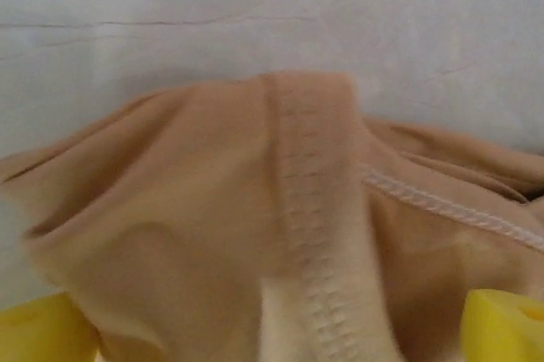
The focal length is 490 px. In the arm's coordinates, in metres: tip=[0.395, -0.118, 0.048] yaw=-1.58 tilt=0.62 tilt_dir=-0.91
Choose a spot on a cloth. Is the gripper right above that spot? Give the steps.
Cloth: at (184, 246)
Going straight down, the gripper lands at: (221, 271)
Gap right in the image: about -0.018 m
Gap up in the image: about 0.017 m
Image right, in the arm's axes = (cos(yaw), sin(yaw)) = (cos(-1.58), sin(-1.58)) = (-0.009, -1.000)
Image up, in the arm's axes = (-sin(yaw), cos(yaw)) = (1.000, -0.009)
Move = gap right * image right + gap up * image up = -0.018 * (-0.009, -1.000) + 0.017 * (1.000, -0.009) = (0.017, 0.018) m
Goal = tip + move = (0.395, -0.118) + (0.017, 0.018) = (0.412, -0.100) m
Distance to move = sqrt(0.017^2 + 0.018^2) = 0.025 m
Lined up (within 0.02 m)? 0.025 >= 0.02, so no
